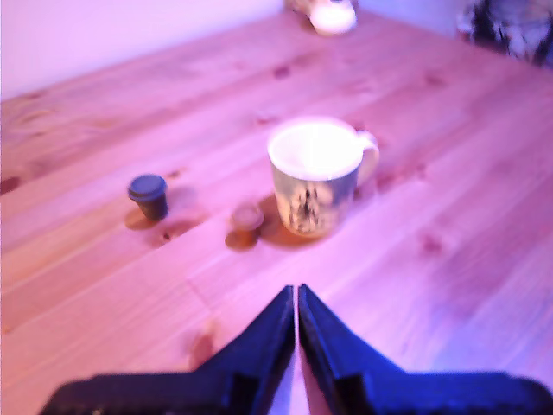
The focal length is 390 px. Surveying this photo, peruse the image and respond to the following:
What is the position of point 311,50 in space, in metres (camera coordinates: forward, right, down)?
(0.672, 0.056, -0.276)

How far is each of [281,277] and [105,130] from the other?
0.329m

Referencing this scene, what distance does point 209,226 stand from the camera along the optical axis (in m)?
0.392

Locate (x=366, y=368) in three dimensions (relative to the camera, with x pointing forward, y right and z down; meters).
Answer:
(0.077, 0.017, 0.031)

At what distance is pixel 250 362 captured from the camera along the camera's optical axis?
0.263 ft

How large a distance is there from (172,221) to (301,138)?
0.156 m

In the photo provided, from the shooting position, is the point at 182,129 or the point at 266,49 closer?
the point at 182,129

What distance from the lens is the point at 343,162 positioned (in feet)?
1.228

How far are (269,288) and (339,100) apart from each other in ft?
1.069

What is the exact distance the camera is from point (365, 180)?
1.410ft

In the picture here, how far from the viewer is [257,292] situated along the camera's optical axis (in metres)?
0.336

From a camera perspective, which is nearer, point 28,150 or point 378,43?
point 28,150

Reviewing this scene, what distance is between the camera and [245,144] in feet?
1.596

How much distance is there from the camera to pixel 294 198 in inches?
13.47

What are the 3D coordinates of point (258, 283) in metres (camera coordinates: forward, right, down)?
(0.343, -0.018, 0.064)

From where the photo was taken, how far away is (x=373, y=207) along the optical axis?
40.4 cm

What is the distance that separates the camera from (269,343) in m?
0.088

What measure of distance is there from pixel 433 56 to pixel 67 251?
604 millimetres

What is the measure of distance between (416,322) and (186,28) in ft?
2.076

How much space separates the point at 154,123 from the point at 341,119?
0.252m

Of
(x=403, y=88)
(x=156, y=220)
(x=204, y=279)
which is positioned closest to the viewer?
(x=204, y=279)

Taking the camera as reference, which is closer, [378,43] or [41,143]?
[41,143]

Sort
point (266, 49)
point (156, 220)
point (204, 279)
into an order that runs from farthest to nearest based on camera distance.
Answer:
point (266, 49), point (156, 220), point (204, 279)
